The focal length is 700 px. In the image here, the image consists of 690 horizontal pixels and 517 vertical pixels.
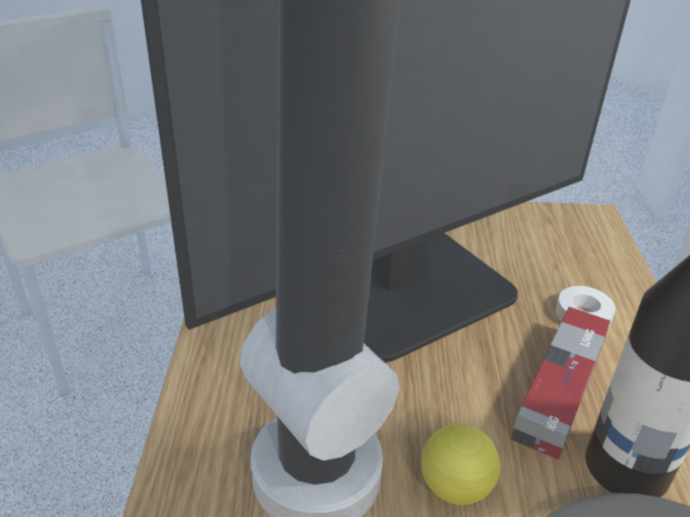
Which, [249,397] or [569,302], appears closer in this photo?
[249,397]

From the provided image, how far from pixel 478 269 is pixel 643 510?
350 millimetres

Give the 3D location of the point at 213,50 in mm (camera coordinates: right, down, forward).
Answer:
(-100, -158, 535)

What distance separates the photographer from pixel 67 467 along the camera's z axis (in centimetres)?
168.4

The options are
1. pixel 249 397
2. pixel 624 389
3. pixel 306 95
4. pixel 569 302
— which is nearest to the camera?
pixel 306 95

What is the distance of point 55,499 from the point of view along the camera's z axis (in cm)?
161.3

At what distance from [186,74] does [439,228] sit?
37.2 centimetres

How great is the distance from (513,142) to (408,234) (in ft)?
0.53

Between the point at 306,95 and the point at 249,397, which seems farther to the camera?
the point at 249,397

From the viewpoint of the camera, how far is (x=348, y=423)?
0.52 metres

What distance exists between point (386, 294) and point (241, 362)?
0.30 m

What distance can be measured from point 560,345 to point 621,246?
280mm

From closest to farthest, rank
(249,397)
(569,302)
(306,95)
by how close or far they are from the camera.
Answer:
(306,95)
(249,397)
(569,302)

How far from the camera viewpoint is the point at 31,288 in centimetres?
164.2

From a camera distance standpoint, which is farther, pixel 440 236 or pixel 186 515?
pixel 440 236

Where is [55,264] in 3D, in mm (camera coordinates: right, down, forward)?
(-951, 21, 2315)

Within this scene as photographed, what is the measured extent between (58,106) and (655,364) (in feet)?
5.64

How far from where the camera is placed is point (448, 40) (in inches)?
26.16

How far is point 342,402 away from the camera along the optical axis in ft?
1.66

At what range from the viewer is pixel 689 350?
0.51 m

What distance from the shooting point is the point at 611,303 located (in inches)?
31.84

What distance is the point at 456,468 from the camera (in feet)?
1.88

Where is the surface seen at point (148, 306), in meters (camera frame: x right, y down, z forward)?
(-0.603, 0.147, 2.164)
